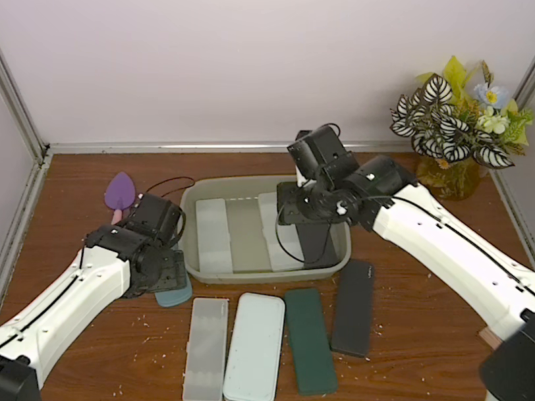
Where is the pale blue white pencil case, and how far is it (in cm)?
(257, 334), 88.8 cm
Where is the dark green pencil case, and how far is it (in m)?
(308, 326), 0.902 m
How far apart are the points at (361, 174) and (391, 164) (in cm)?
4.1
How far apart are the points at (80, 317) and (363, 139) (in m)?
0.946
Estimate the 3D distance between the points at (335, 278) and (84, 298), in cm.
59.4
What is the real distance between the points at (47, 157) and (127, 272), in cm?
78.5
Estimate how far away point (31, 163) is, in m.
1.272
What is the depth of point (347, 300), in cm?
95.6
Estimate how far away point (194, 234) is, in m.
1.039
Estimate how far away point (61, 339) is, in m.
0.497
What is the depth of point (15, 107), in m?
1.131
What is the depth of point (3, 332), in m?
0.468
